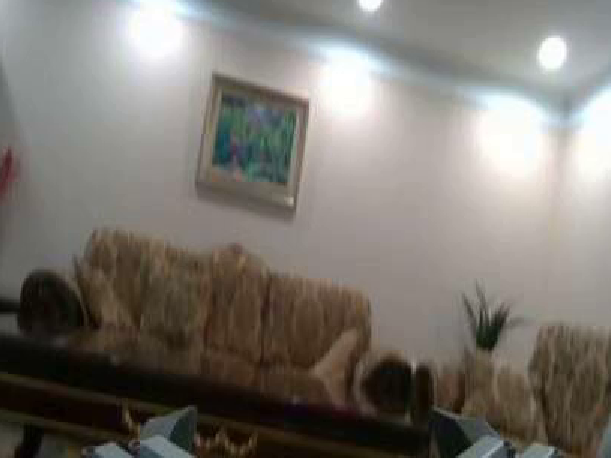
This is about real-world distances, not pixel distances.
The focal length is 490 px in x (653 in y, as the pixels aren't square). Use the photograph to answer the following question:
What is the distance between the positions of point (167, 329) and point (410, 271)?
192.4 cm

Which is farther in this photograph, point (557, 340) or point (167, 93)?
point (167, 93)

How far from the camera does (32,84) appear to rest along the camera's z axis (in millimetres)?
3585

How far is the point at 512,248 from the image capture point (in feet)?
13.213

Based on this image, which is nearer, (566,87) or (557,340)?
(557,340)

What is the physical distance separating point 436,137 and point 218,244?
1871 millimetres

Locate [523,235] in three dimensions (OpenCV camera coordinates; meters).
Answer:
(1.781, 0.041, 4.049)

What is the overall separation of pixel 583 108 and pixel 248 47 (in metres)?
2.727

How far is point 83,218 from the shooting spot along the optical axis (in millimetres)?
3545

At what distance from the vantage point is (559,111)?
13.847ft

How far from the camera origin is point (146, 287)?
10.367ft

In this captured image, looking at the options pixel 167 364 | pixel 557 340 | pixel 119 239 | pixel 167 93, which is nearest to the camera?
pixel 167 364

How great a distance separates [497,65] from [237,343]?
2.649m

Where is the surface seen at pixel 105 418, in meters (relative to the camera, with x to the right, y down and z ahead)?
(-0.657, 0.466, 1.549)

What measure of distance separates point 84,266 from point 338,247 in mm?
1860

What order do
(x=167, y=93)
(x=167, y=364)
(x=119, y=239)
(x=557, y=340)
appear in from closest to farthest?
(x=167, y=364) → (x=557, y=340) → (x=119, y=239) → (x=167, y=93)

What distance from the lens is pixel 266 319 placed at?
3.365 m

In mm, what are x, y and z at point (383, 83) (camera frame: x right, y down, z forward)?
(626, -879, 4010)

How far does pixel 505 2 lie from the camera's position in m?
3.356

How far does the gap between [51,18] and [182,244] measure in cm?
161.5

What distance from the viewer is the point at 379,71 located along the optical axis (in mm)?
4016

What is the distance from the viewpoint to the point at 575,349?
251.5 centimetres

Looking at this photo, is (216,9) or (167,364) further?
(216,9)
